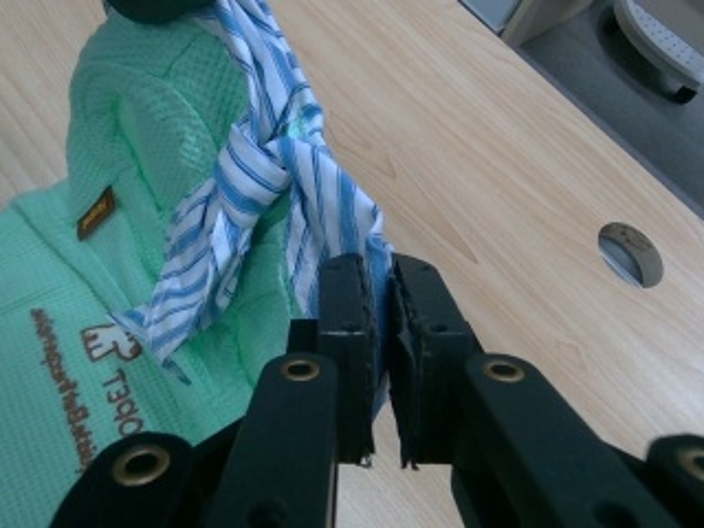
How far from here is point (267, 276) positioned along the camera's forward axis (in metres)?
0.115

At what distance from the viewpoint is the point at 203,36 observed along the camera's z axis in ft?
0.417

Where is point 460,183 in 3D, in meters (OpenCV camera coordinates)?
(0.070, -0.052, 0.310)

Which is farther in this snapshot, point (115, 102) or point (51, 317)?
point (51, 317)

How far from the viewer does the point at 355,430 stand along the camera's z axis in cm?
7.4

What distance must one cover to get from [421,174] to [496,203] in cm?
5.2

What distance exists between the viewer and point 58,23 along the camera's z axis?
28.2cm

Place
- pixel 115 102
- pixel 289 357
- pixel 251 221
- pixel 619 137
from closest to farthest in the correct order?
pixel 289 357
pixel 251 221
pixel 115 102
pixel 619 137

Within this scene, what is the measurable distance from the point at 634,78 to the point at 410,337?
1723 mm

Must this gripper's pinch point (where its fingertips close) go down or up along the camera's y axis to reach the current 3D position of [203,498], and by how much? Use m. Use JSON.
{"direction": "down", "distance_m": 0.022}

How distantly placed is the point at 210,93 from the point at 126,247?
0.310 feet

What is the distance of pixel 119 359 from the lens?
195mm

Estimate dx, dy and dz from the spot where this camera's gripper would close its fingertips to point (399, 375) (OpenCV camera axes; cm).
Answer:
(0.4, 1.3, -2.9)

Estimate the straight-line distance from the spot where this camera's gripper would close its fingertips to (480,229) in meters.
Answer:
0.200

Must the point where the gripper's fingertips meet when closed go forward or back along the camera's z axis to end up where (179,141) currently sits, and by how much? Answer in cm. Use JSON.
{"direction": "forward", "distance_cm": 2.8}

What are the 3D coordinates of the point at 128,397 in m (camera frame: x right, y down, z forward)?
(-0.091, 0.054, 0.190)

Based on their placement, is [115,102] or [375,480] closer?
[115,102]

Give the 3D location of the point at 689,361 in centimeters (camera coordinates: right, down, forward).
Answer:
(20.2, 5.9, 29.2)

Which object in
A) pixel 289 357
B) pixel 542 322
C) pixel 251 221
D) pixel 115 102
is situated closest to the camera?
pixel 289 357

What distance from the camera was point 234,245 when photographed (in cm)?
11.1

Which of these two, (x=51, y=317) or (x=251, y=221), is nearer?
(x=251, y=221)

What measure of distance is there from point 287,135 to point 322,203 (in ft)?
0.093

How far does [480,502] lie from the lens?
6.6 centimetres

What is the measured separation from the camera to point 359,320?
0.075 metres

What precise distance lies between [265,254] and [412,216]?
0.182 metres

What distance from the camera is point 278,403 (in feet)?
0.200

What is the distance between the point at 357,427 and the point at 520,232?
10.10 inches
